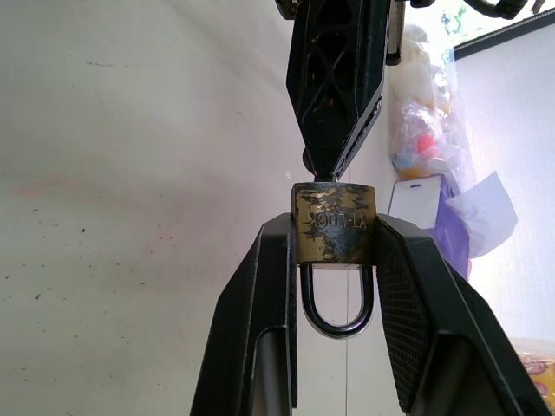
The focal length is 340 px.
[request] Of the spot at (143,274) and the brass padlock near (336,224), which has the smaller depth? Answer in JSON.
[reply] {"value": "brass padlock near (336,224)"}
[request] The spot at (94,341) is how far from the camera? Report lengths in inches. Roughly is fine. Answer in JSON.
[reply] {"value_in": 5}
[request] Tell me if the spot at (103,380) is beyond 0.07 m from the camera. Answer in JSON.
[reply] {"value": true}
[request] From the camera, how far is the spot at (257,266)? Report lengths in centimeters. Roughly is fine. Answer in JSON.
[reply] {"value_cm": 7}
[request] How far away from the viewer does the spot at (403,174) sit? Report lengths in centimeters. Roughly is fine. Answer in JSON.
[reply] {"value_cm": 49}
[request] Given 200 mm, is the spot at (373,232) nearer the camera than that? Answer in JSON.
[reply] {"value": true}
